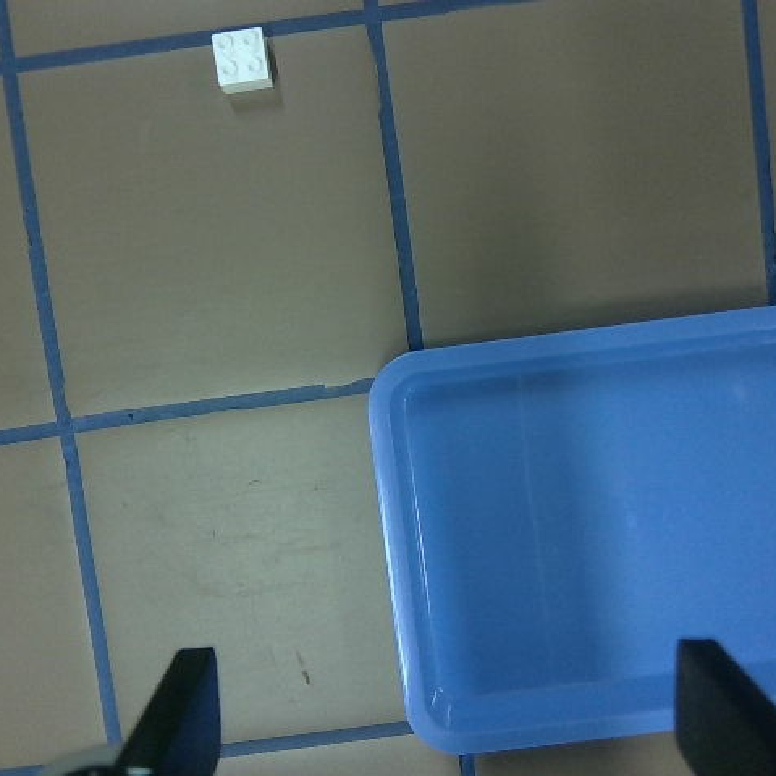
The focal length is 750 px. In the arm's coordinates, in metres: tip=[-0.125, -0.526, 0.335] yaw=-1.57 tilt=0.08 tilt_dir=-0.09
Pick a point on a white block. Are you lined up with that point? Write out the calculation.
White block: pixel (240, 49)
Spot straight below the gripper: (402, 459)
Offset right in the picture ~ -0.098 m
Offset up in the picture ~ 0.262 m
Picture right, in the arm's axes = (cos(yaw), sin(yaw)) = (cos(-1.57), sin(-1.57)) = (0.001, -1.000)
Picture up, in the arm's axes = (-sin(yaw), cos(yaw)) = (1.000, 0.001)
Move = offset right * picture right + offset up * picture up = -0.098 * (0.001, -1.000) + 0.262 * (1.000, 0.001) = (0.262, 0.098) m
Goal = tip + move = (-0.125, -0.526) + (0.262, 0.098) = (0.137, -0.428) m
Length of the move = sqrt(0.262**2 + 0.098**2) = 0.280 m
Lined up (within 0.02 m)? 0.280 >= 0.02, so no
